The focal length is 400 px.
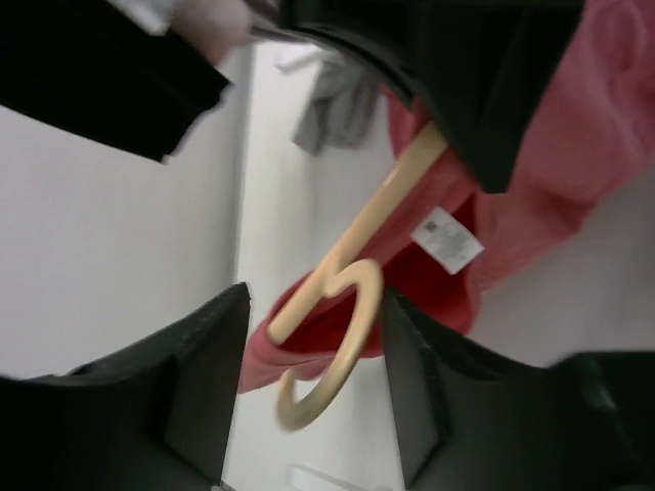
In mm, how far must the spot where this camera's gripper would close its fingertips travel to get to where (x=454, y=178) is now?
87

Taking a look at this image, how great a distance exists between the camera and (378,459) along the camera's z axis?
21.53 inches

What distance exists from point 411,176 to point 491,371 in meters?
0.112

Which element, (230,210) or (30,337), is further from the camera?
(230,210)

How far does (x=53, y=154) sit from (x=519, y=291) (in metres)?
0.722

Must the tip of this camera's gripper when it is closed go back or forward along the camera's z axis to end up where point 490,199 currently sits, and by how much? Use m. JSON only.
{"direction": "forward", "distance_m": 0.062}

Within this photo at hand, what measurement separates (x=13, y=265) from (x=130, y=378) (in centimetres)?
70.1

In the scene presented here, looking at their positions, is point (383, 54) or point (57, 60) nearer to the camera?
point (383, 54)

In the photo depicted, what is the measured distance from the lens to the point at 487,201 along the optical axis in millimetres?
209

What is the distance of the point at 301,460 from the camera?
2.089 feet

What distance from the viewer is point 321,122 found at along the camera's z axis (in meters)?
0.668

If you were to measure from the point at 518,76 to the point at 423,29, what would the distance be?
4.8 cm

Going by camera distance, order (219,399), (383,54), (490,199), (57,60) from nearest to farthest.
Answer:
(219,399) < (383,54) < (490,199) < (57,60)

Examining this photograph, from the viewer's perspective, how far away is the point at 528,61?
0.147m

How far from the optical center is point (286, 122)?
2.421ft

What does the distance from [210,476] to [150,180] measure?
2.488 feet

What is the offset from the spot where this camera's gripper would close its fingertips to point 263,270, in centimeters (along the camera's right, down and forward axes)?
(-11.8, 2.7, 59.1)

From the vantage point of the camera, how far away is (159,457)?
7.4cm

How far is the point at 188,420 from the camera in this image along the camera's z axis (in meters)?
0.088

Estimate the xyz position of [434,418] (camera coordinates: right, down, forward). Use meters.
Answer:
(0.020, 0.033, 0.076)

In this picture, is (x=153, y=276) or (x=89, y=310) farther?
(x=153, y=276)

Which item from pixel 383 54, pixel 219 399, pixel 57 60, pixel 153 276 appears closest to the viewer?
pixel 219 399

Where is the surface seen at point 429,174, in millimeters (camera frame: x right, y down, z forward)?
(43, -32, 177)

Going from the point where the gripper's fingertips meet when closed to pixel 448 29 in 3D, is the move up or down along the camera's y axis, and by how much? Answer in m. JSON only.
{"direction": "up", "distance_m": 0.089}

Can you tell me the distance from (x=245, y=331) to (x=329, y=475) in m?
0.549

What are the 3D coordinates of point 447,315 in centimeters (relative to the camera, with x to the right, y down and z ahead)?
(6.5, 3.9, 22.5)

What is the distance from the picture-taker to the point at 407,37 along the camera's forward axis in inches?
4.85
